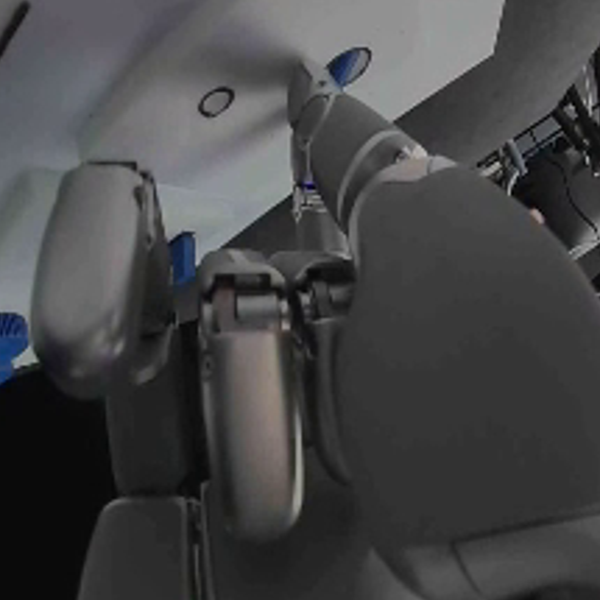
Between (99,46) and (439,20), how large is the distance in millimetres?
132

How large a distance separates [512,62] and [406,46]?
0.159 meters

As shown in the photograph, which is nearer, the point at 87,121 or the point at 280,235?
the point at 87,121

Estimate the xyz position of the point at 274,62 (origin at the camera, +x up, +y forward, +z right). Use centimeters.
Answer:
(5.9, 10.8, -1.0)

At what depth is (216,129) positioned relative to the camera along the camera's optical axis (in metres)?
0.127

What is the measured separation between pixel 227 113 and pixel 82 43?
0.054 metres

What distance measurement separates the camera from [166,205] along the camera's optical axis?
0.527 feet

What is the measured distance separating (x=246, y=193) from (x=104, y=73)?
116 millimetres

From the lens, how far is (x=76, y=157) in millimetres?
110

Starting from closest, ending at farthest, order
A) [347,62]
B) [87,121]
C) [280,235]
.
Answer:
1. [87,121]
2. [347,62]
3. [280,235]

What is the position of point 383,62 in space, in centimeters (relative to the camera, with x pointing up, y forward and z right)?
(8.0, 14.0, 3.3)

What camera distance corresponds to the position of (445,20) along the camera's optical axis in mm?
135

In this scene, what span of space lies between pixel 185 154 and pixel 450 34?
0.130 meters

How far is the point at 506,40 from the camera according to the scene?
0.189m

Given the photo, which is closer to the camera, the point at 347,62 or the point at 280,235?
the point at 347,62

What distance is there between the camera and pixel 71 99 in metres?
0.089

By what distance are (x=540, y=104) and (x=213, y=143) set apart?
48.2 cm

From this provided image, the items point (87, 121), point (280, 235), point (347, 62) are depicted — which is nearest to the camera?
point (87, 121)

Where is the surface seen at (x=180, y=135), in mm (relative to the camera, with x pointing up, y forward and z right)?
(43, 120, -42)

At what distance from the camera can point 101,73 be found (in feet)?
0.287

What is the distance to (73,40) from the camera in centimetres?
7.4

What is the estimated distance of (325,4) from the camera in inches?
3.67

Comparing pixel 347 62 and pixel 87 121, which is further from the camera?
pixel 347 62
